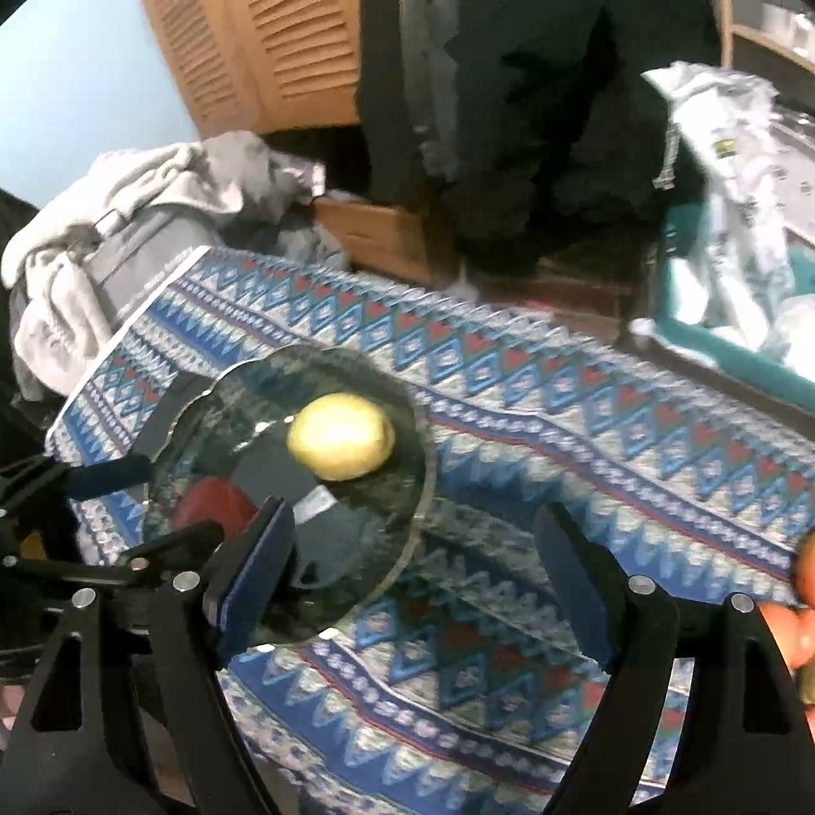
Would the yellow-green fruit at (343,437) make it through a 4 cm-wide passage?
a) Yes b) No
b)
What's the camera's distance to the yellow-green fruit at (343,437)?
a) 14.4 cm b) 8.3 cm c) 25.2 cm
c)
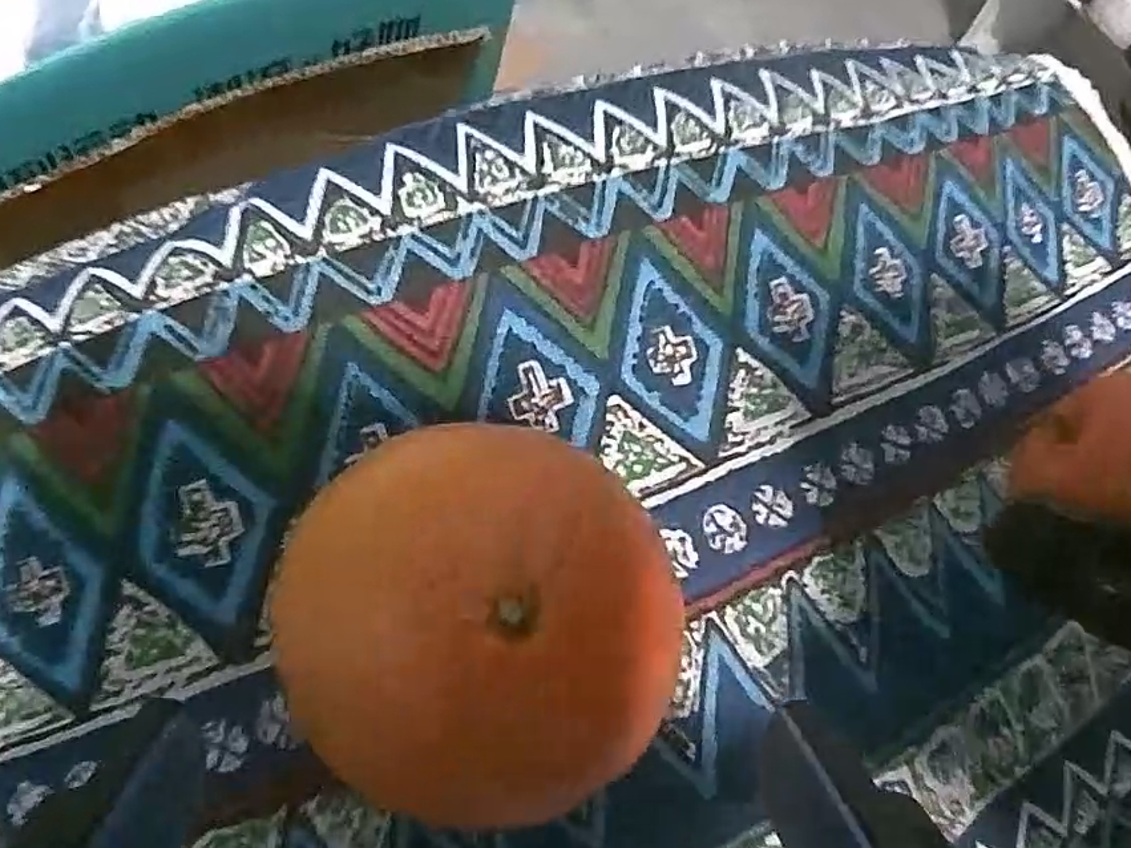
Would the orange at (479,601) make it through a 10 cm-wide passage?
a) Yes b) No
a)
What's the camera's distance to the orange at (479,601)?
a) 19.0 cm b) 6.2 cm c) 10.8 cm d) 3.5 cm
c)
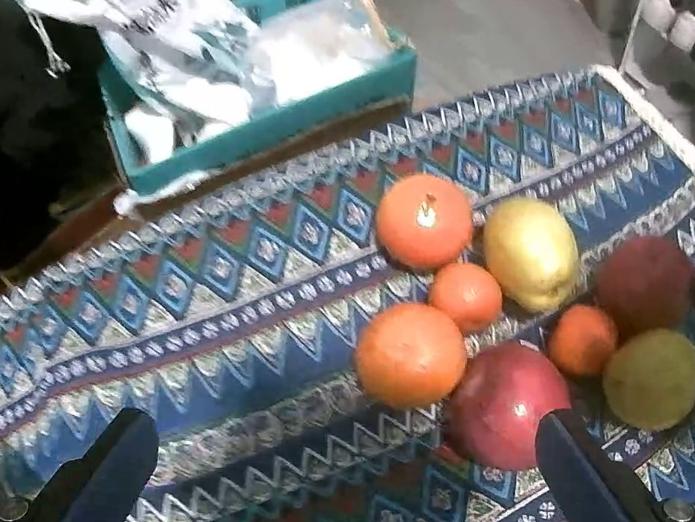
Would the deep orange fruit at (411,353) make it through a 10 cm-wide passage?
a) Yes b) No
a)
What's the camera's distance to the teal crate?
a) 30.4 cm b) 48.6 cm
b)
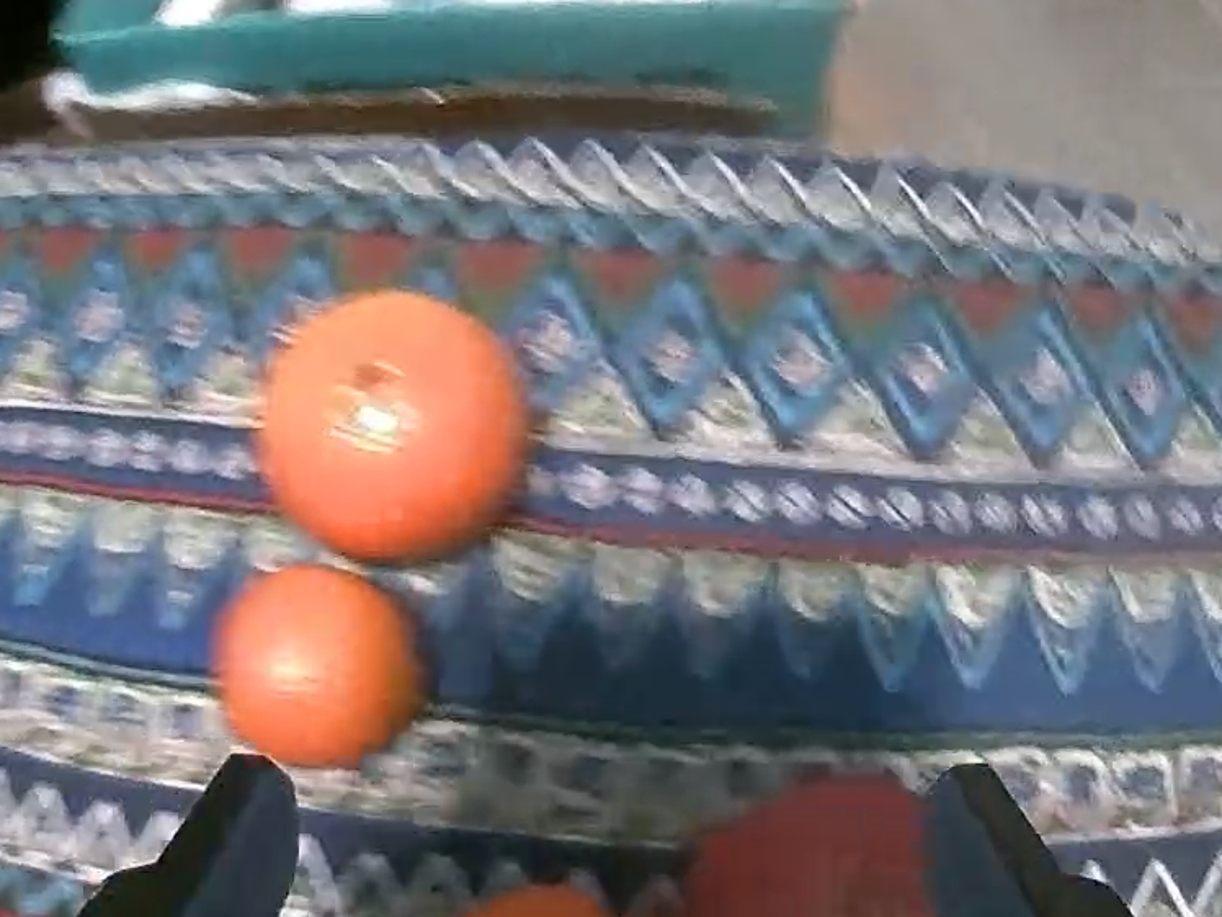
What's the camera's distance to the orange at (399,424)?
a) 9.7 cm b) 22.3 cm c) 14.7 cm d) 6.4 cm
b)
